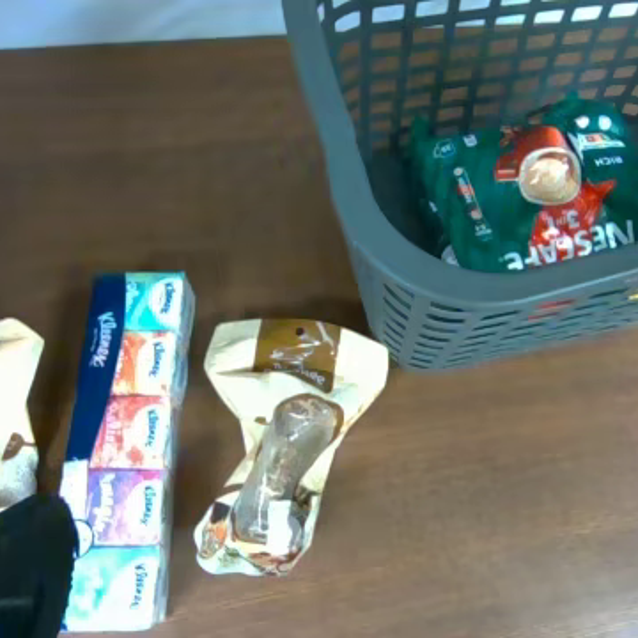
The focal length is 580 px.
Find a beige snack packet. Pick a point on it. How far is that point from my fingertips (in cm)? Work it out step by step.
Where the fingertips would meet: pixel (381, 523), depth ≈ 9.5 cm
Beige snack packet: pixel (293, 369), depth ≈ 46.6 cm
Ahead = object depth − fingertip depth = 46.6 − 9.5 = 37.1 cm
Right of the fingertips ≈ -7.5 cm
Down from the fingertips ≈ 0.6 cm
Straight-line distance = √(ahead² + right² + down²) = √(37.1² + (-7.5)² + 0.6²) = 37.9 cm
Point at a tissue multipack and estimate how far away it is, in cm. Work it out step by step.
Pixel: (116, 481)
Opposite edges: (68, 446), (172, 456)
Apparent size = √((172 − 68)² + (456 − 446)²) = 104 px
True size ≈ 7.4 cm
Distance = focal length × true size / apparent size = 580 × 7.4 / 104 = 41.3 cm
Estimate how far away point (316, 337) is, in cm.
47.5
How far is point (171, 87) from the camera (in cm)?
62.3
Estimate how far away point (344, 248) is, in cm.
56.7
